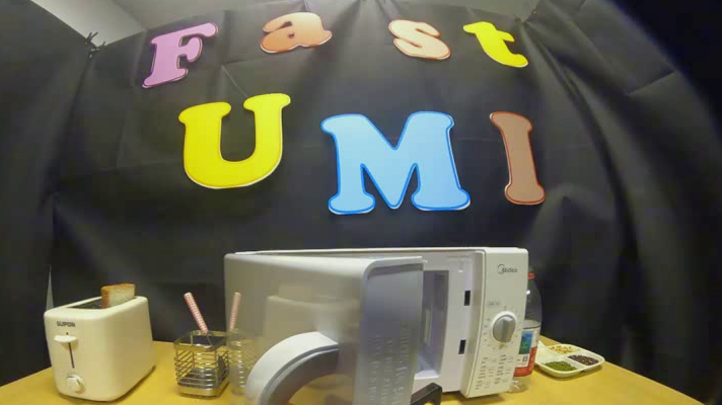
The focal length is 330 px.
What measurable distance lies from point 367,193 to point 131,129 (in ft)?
2.341

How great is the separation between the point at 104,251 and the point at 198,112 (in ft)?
1.713

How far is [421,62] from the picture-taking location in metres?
0.912

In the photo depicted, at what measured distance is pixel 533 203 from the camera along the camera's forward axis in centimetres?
81.8

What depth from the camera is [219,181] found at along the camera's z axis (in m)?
0.773

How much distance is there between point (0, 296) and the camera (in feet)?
1.387

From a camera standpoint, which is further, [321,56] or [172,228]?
[321,56]

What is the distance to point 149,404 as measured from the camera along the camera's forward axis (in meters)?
0.314

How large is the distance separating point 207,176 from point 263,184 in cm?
15.0

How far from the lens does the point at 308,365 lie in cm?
10.6

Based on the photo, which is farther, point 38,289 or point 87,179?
point 87,179

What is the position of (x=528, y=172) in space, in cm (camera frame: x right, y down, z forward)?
(46.9, -12.1, 83.6)

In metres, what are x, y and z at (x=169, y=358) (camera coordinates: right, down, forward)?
(-0.386, 0.365, 0.527)

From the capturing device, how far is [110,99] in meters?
0.830

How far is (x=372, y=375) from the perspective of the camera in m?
0.110

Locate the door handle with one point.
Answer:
(280, 396)

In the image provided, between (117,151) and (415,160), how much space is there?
819 millimetres
